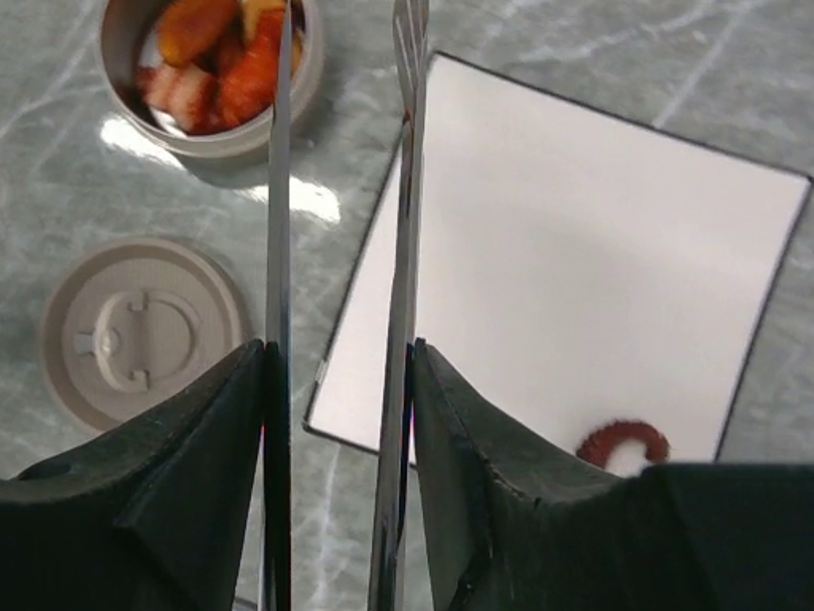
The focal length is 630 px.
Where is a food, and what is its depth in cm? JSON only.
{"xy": [606, 439], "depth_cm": 32.3}
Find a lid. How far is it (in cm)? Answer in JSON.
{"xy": [143, 315], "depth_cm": 34.1}
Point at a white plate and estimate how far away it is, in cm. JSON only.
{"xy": [603, 252], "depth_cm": 33.6}
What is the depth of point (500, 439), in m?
0.088
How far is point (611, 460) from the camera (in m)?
0.328
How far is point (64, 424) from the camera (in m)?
0.356
